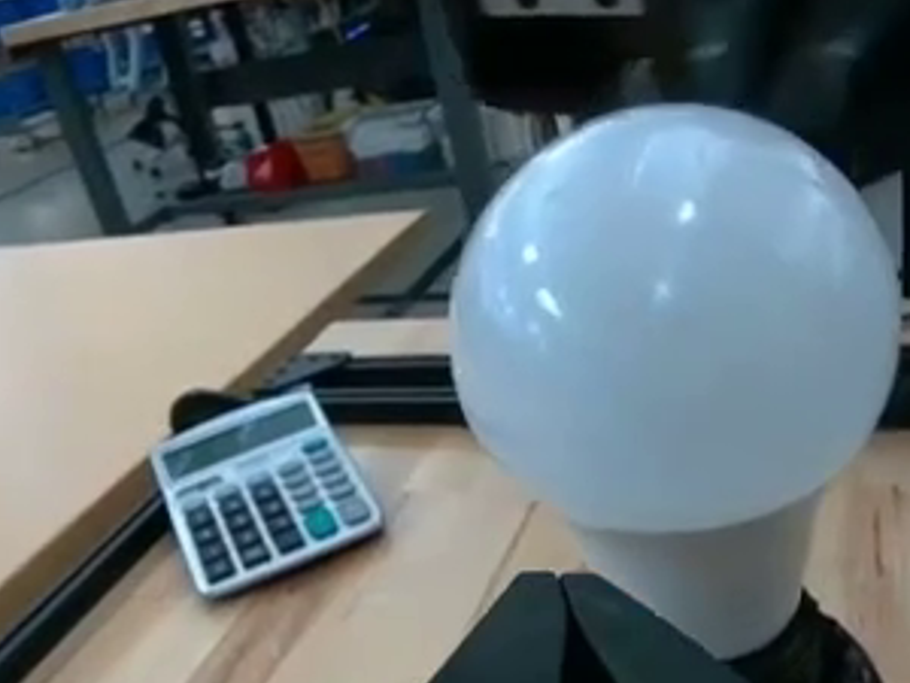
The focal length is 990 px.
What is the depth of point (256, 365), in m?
0.88
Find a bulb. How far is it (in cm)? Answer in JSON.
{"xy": [680, 280], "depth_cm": 12.8}
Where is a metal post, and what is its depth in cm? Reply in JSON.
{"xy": [74, 110], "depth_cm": 289.9}
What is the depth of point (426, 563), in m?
0.57
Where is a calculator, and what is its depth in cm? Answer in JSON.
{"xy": [268, 499], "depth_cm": 63.0}
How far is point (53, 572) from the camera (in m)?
0.67
